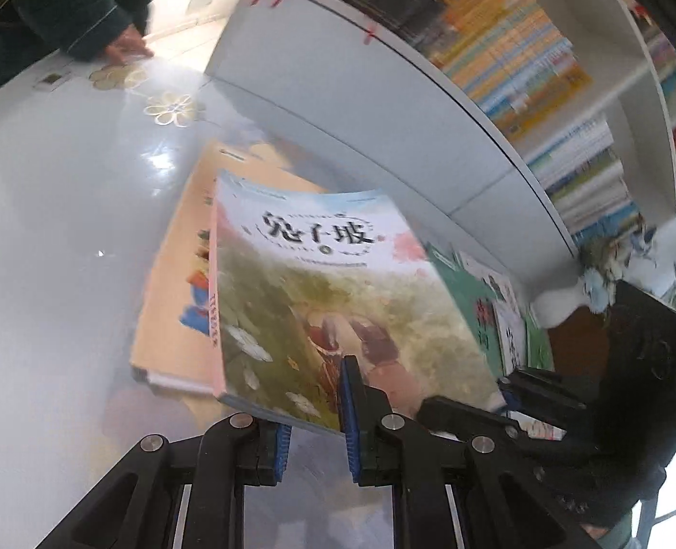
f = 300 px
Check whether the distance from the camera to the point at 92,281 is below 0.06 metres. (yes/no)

No

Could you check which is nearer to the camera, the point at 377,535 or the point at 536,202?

The point at 377,535

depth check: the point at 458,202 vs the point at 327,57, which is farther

The point at 458,202

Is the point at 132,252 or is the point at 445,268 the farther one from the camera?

The point at 445,268

